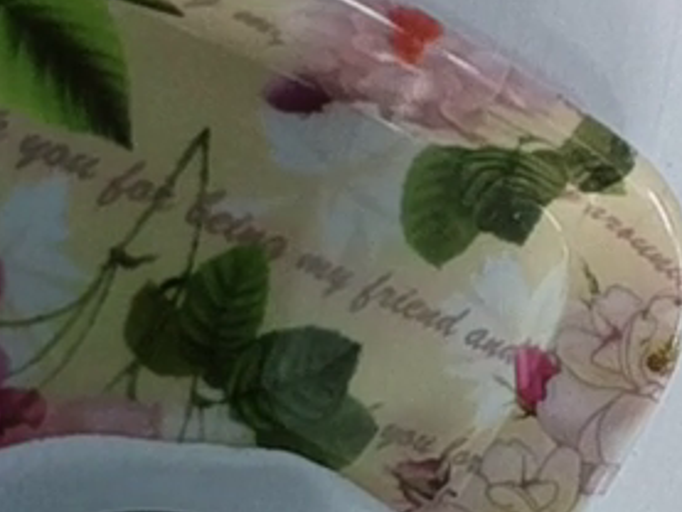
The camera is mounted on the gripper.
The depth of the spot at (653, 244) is 10.8 cm.
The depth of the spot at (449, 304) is 11.4 cm.
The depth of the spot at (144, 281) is 9.8 cm.
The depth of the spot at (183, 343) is 10.2 cm.
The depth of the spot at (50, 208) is 9.2 cm.
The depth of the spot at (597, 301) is 11.6 cm.
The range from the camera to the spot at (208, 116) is 9.6 cm.
